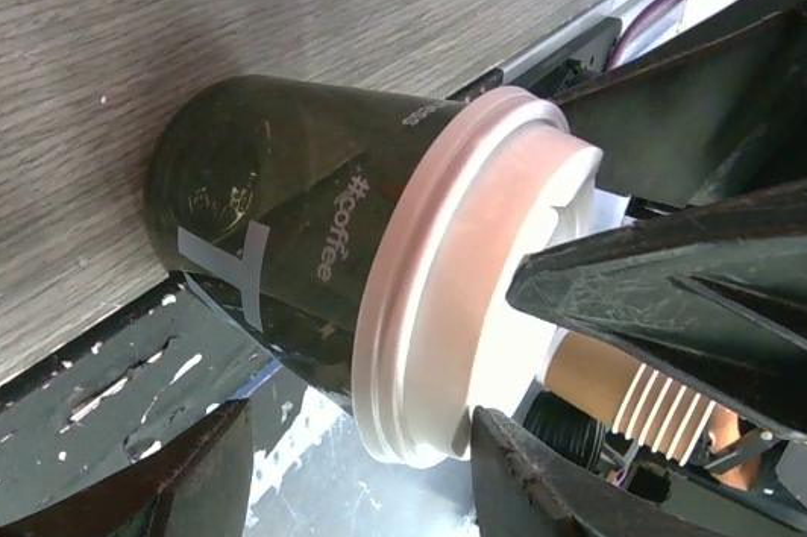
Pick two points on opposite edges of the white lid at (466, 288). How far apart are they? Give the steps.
True size ≈ 8.2 cm
Endpoints: (404, 461), (536, 99)
Size in pixels = √((536 − 404)² + (461 − 99)²) = 385 px
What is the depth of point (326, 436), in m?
0.331
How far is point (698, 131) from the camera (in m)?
0.182
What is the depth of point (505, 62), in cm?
33.6
